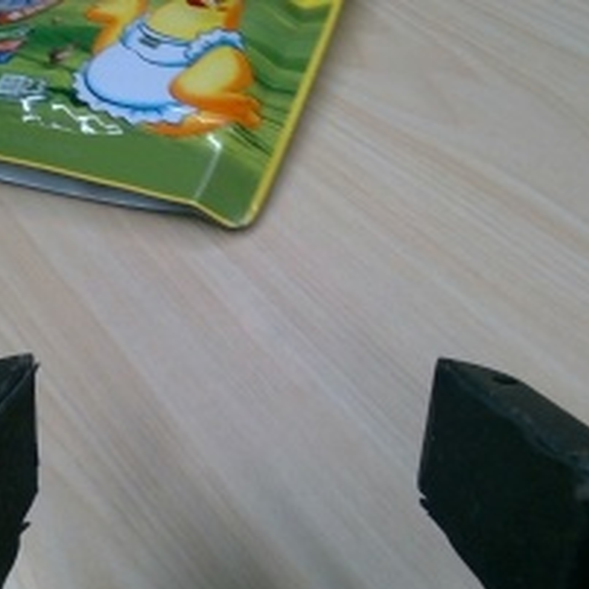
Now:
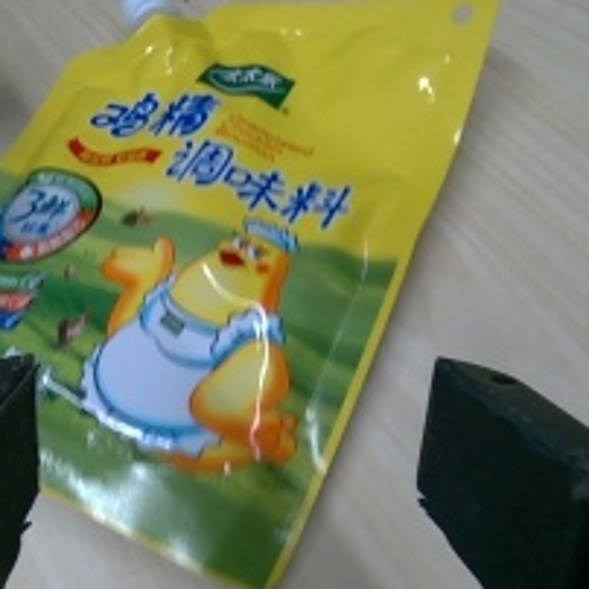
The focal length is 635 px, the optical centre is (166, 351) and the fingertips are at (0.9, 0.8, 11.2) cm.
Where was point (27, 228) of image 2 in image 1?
[13, 3]
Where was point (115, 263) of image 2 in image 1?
[96, 10]
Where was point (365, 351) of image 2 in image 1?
[311, 63]
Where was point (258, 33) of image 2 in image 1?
out of view
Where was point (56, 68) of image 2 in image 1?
out of view
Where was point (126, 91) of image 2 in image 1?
out of view
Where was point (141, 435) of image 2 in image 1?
[130, 113]
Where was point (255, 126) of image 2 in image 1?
out of view
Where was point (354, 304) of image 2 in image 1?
[299, 33]
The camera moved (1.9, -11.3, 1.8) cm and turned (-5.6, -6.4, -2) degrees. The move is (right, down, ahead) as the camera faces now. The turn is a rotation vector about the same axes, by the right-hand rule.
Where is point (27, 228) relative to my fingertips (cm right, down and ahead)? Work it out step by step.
In image 1: (13, 3)
Lens distortion: small
With the camera's turn undone = (13, 3) rotated by (5.6, 6.4, 2) degrees = (93, -79)
Disparity in y = -79 - 228 = -307 px
Pixels from centre = -79 - 351 = -430 px
Depth = (focal length · move down - pixels from centre · move ahead) / disparity = (635 · (-11.3) - (-430) · 1.8) / (-307) = (-7175.5 - (-774)) / (-307) = -6401.5 / (-307) = 20.9 cm
Right of the camera = (x - centre x) · depth / focal length = (27 - 166) · 20.9 / 635 = -4.6 cm
Down from the camera = (y - centre y) · depth / focal length = (228 - 351) · 20.9 / 635 = -4.0 cm
From the fingertips = (right, down, depth) - fingertips = (-4.6, -4.0, 20.9) - (0.9, 0.8, 11.2) = (-5.5, -4.8, 9.7) cm
Between the fingers? no
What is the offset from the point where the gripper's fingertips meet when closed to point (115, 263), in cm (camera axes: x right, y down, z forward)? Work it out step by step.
In image 1: (96, 10)
Lens distortion: small
With the camera's turn undone = (96, 10) rotated by (5.6, 6.4, 2) degrees = (179, -74)
Disparity in y = -74 - 263 = -337 px
Pixels from centre = -74 - 351 = -425 px
Depth = (focal length · move down - pixels from centre · move ahead) / disparity = (635 · (-11.3) - (-425) · 1.8) / (-337) = (-7175.5 - (-765)) / (-337) = -6410.5 / (-337) = 19.0 cm
Right of the camera = (x - centre x) · depth / focal length = (115 - 166) · 19.0 / 635 = -1.5 cm
Down from the camera = (y - centre y) · depth / focal length = (263 - 351) · 19.0 / 635 = -2.6 cm
From the fingertips = (right, down, depth) - fingertips = (-1.5, -2.6, 19.0) - (0.9, 0.8, 11.2) = (-2.4, -3.4, 7.8) cm
Between the fingers? no
